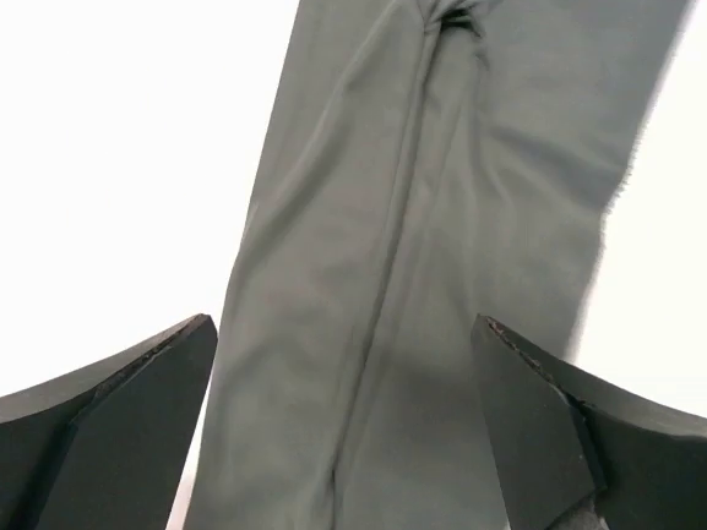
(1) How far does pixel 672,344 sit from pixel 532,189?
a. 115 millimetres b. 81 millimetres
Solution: a.
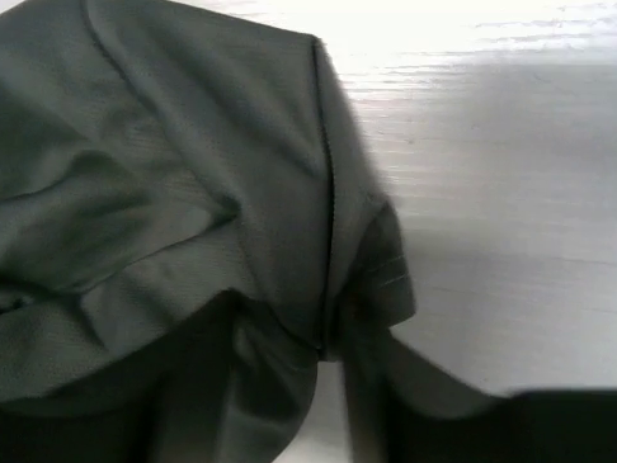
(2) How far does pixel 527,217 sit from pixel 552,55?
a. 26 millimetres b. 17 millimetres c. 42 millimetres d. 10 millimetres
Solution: c.
